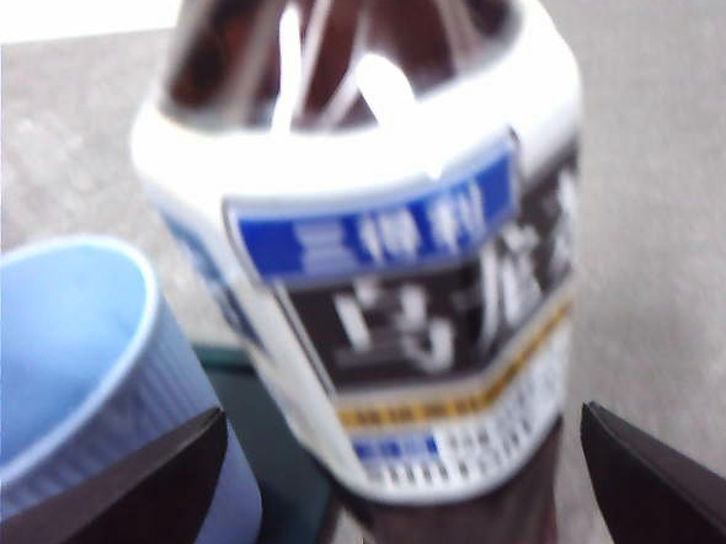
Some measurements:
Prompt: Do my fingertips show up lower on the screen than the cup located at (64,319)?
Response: Yes.

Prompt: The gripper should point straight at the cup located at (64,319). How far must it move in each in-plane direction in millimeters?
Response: 105 mm to the left and 2 mm up, roughly.

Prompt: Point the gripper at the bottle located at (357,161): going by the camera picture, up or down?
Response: Up from the camera's view.

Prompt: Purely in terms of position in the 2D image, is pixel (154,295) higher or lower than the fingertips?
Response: Pixel (154,295) is higher in the 2D image.

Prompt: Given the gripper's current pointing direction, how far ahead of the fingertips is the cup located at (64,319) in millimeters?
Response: Around 53 mm forward.

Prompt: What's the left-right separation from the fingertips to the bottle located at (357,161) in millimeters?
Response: My estimate is 6 mm to the left.

